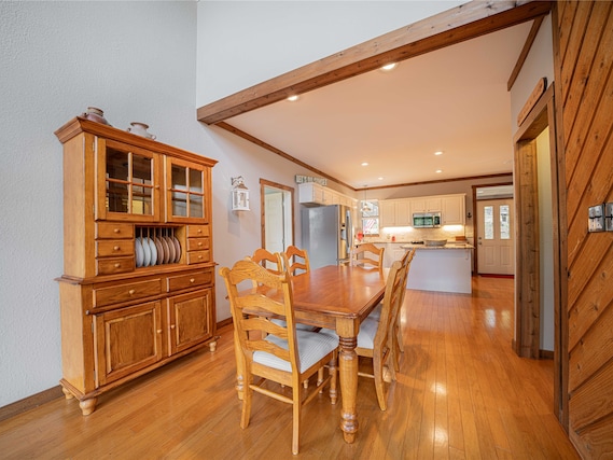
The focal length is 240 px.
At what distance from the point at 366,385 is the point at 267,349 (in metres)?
1.00

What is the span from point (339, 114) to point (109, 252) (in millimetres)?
2667

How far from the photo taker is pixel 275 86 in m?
2.24

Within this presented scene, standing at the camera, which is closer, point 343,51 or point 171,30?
point 343,51

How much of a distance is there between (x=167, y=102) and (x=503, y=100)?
3.62m

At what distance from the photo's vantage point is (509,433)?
1.33 meters

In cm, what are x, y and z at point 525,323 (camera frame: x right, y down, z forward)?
(198, 84, 210)

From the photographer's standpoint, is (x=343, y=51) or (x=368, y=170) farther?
(x=368, y=170)

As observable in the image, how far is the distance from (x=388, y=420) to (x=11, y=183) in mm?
2883

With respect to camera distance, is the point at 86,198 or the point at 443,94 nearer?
the point at 86,198

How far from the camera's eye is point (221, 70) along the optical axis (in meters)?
2.66

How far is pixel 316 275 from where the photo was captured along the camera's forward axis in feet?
7.84

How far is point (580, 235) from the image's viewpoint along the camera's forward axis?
1.19 metres

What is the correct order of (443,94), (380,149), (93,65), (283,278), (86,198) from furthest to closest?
(380,149) → (443,94) → (93,65) → (86,198) → (283,278)

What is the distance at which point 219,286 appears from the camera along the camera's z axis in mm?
3091

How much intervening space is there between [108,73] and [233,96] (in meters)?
1.02

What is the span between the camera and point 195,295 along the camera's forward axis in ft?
7.67

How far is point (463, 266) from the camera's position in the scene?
14.2 ft

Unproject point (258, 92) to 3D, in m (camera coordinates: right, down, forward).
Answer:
(-0.45, -1.31, 2.35)

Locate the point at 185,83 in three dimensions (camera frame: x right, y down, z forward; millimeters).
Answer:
(-1318, -1617, 2762)

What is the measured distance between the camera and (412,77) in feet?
7.22

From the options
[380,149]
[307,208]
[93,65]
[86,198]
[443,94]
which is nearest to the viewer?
[86,198]

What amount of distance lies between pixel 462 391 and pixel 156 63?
3943mm
